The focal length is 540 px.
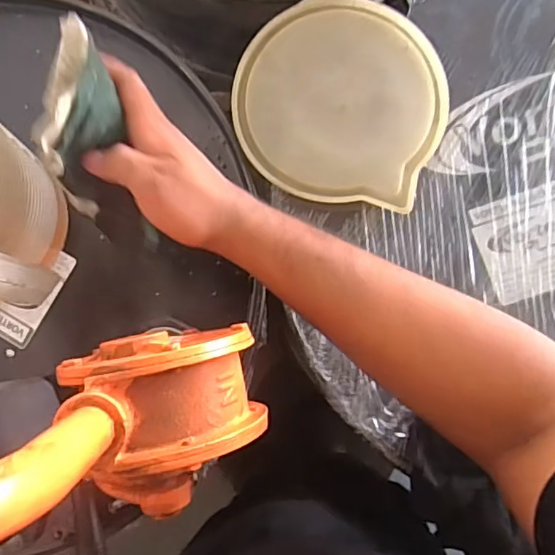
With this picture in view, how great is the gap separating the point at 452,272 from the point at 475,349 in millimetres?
208

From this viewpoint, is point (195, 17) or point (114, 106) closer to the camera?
point (114, 106)

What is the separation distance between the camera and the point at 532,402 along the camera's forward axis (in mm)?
305

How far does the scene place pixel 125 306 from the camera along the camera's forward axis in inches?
23.79

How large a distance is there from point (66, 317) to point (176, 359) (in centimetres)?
31.8

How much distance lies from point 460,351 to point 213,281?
0.362 metres

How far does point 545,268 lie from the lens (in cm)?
52.6

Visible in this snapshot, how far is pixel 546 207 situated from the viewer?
20.97 inches

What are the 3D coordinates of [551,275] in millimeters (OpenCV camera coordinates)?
(258, -2, 526)

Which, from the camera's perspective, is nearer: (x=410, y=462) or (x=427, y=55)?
(x=410, y=462)

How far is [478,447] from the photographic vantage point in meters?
0.335

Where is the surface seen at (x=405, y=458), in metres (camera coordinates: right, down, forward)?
(0.116, 0.164, 0.498)

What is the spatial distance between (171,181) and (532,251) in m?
0.362

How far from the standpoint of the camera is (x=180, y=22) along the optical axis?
64.4 centimetres

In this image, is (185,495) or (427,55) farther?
(427,55)

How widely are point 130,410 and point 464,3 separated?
0.518 metres

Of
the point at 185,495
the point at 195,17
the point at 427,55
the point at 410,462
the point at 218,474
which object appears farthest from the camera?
the point at 218,474

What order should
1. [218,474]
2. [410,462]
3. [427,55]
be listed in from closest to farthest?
[410,462] < [427,55] < [218,474]

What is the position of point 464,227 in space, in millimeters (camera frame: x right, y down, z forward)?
(178, -48, 529)

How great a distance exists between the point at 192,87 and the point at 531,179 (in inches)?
13.63

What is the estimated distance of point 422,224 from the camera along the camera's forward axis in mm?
529

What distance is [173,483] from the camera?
0.333 metres

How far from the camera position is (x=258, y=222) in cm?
36.3
